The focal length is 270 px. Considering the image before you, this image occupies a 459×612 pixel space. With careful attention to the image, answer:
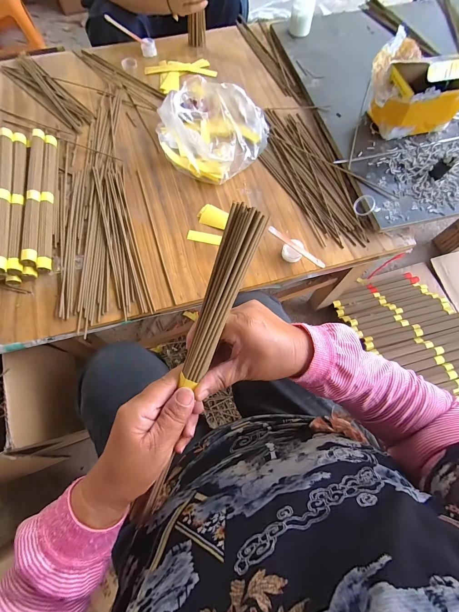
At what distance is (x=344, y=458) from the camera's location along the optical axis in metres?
0.248

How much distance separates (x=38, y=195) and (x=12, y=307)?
0.216 m

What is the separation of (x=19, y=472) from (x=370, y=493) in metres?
0.585

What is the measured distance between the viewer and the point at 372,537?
0.548ft

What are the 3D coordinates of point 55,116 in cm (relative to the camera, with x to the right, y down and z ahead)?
(-39.9, -43.4, 61.0)

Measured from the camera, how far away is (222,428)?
1.324 ft

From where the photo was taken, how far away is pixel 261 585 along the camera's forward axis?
0.162 meters

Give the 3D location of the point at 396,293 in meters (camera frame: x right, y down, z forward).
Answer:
(0.564, -0.042, 0.903)

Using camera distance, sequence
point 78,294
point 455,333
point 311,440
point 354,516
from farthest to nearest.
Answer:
point 455,333 > point 78,294 > point 311,440 > point 354,516

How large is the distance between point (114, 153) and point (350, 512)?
0.696 m

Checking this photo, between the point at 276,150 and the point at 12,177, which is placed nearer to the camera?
the point at 12,177

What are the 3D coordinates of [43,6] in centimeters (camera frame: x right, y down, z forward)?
(-103.3, -166.4, 148.0)

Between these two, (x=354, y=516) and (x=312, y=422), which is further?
(x=312, y=422)

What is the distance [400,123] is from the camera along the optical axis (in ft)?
1.777

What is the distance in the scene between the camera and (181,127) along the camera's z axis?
47.1 centimetres

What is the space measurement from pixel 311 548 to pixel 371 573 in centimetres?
4.2

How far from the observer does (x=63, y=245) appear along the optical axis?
48.8 cm

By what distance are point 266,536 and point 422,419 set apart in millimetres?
196

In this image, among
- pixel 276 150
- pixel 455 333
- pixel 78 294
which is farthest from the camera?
pixel 455 333

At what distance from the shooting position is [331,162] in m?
0.568

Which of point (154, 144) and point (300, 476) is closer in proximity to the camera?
point (300, 476)

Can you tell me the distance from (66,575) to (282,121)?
2.588ft

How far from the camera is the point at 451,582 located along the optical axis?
0.465ft
